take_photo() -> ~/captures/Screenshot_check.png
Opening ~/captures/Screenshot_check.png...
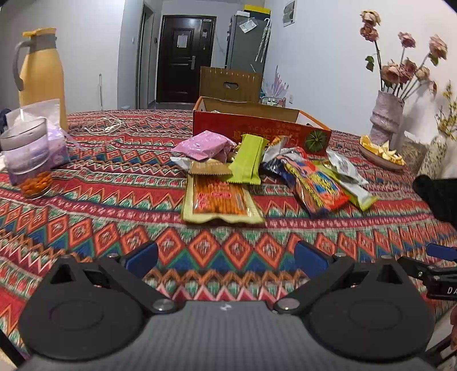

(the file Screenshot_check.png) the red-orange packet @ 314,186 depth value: 0.302 m
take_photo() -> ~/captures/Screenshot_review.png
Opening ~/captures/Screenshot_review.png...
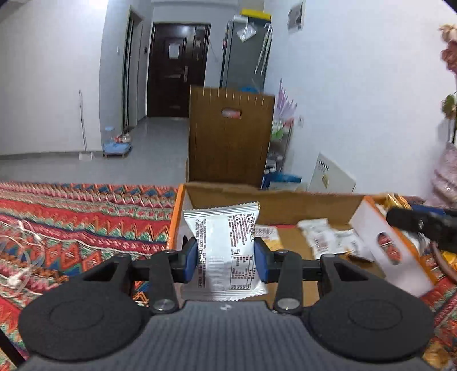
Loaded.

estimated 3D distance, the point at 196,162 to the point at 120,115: 2.476 m
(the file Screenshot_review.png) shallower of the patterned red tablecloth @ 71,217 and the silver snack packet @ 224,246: the silver snack packet
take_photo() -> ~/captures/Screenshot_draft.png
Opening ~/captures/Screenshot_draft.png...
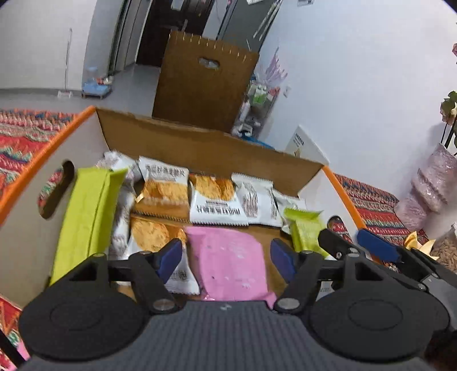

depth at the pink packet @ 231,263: 0.175 m
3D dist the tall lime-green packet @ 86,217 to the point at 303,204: 0.272 m
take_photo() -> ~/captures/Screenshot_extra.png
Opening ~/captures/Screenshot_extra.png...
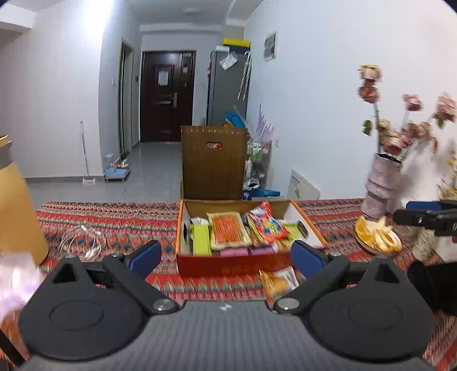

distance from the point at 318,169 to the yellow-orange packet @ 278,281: 1.077 m
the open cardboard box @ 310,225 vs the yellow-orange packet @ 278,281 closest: the yellow-orange packet
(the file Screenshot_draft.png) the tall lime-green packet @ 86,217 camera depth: 0.135 m
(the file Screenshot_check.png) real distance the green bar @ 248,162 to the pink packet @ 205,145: 0.080 m
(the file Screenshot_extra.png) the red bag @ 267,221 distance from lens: 0.536 m
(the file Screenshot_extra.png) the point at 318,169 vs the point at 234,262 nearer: the point at 234,262
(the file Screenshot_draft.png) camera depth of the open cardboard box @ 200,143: 0.252 m
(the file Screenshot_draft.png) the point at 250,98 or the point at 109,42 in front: the point at 250,98
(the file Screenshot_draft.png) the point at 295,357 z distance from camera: 0.037 m
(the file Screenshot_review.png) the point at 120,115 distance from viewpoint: 2.752 m
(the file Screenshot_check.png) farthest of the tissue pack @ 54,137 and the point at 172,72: the point at 172,72
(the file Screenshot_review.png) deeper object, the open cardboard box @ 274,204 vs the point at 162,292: the open cardboard box @ 274,204
